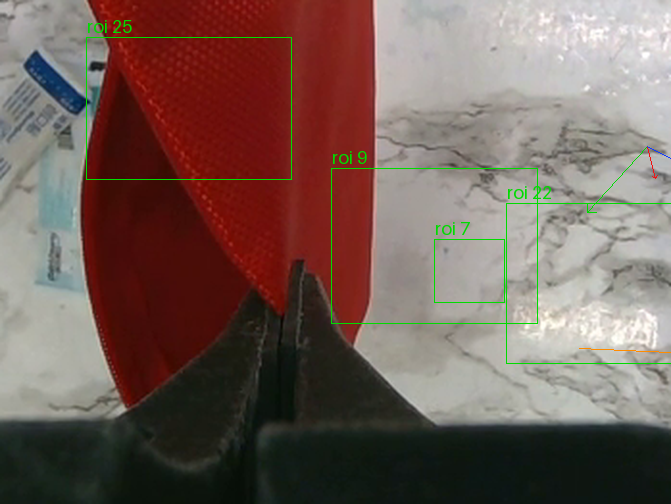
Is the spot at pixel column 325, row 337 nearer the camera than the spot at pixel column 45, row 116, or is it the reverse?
the spot at pixel column 325, row 337
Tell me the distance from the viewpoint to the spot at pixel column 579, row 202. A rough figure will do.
29 cm
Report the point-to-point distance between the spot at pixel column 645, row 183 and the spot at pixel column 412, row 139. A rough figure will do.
9 cm
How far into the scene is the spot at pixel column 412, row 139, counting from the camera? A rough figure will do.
29 cm
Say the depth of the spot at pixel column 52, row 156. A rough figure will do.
31 cm
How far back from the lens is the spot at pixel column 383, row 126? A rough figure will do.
30 cm
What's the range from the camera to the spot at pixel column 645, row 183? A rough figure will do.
29 cm
